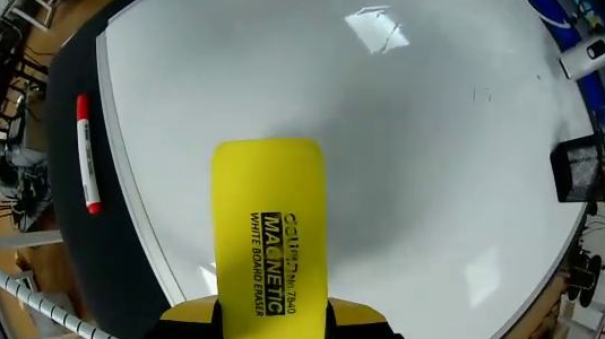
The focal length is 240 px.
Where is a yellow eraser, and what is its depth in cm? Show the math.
Position in the image: (269, 181)
Endpoints: (216, 256), (324, 252)
Apparent size = √((324 − 216)² + (256 − 252)²) = 108 px
Actual size ≈ 4.2 cm
Depth = focal length × actual size ÷ apparent size = 240 × 4.2 ÷ 108 = 9.3 cm
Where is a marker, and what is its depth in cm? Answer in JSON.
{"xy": [83, 102], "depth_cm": 19.2}
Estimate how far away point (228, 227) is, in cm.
8.9
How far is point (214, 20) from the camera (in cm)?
18.4
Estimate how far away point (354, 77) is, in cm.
17.1
